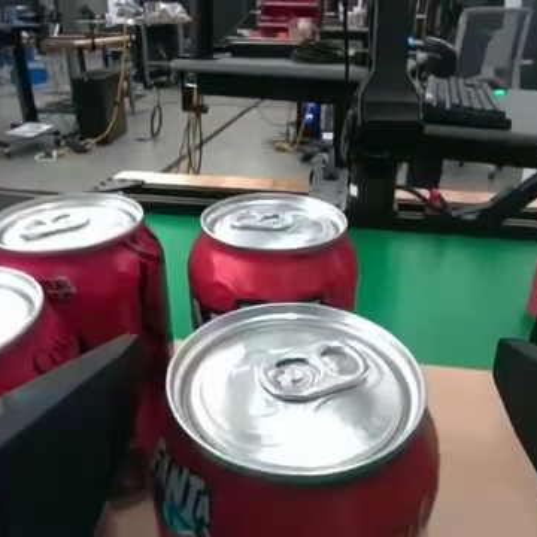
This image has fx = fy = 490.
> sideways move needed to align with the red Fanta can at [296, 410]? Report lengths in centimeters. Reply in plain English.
Roughly 0.6 centimeters to the left for the red Fanta can at [296, 410].
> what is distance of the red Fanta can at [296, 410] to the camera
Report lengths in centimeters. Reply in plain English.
It's roughly 9.3 centimeters from the lens.
